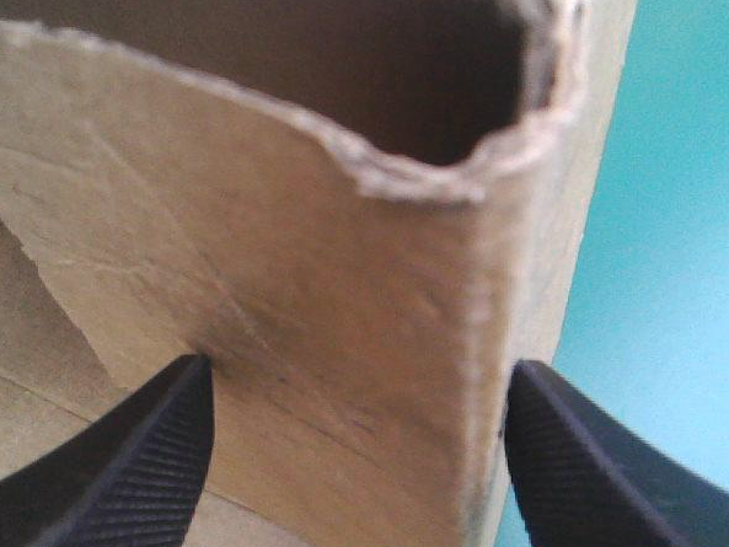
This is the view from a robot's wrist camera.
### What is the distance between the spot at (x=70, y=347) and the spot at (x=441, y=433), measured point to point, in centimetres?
Estimated: 21 cm.

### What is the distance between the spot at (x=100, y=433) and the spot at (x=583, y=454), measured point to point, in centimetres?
Estimated: 7 cm.

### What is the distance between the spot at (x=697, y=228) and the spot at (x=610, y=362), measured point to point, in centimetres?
Estimated: 7 cm.

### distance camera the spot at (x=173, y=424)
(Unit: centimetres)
It's about 10 cm away.

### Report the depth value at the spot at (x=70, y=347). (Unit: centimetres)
Estimated at 26 cm.

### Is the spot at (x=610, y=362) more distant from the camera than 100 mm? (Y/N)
Y.

